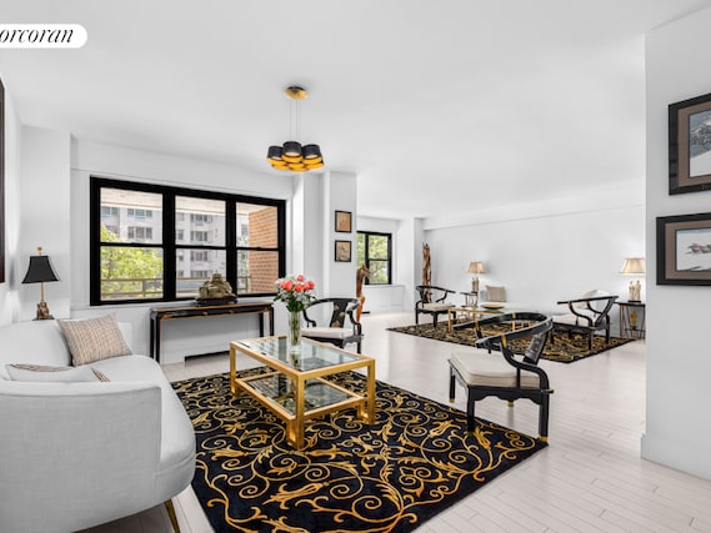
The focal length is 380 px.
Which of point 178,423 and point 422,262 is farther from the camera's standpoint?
point 422,262

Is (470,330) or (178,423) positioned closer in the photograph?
(178,423)

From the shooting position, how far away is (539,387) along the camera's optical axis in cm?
261

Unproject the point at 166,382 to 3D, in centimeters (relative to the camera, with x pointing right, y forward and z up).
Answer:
(-129, 255, -79)

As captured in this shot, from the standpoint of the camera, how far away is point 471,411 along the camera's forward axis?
271 cm

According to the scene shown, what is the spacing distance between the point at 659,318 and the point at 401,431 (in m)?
1.80

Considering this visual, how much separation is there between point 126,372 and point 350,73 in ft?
8.93

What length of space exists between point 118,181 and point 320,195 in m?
2.67

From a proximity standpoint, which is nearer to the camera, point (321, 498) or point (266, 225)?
point (321, 498)

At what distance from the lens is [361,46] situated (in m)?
2.45

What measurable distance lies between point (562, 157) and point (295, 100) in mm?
3586

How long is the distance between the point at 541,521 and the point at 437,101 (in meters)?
3.01

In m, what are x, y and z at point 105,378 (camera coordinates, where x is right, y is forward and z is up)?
(-1.32, 1.97, -0.59)

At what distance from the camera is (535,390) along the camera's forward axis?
2599mm

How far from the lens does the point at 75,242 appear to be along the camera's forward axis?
13.9 feet

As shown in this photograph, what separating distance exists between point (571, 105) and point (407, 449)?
3.19 metres

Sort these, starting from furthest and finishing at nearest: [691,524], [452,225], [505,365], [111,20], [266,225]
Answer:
1. [452,225]
2. [266,225]
3. [505,365]
4. [111,20]
5. [691,524]

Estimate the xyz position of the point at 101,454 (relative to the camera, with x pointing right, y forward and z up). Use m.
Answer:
(-0.93, 1.37, -0.69)

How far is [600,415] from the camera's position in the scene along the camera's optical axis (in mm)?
3077

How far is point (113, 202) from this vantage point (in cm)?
459

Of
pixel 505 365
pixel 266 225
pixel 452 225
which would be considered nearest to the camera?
pixel 505 365

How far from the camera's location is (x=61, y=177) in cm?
397

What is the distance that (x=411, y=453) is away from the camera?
239cm
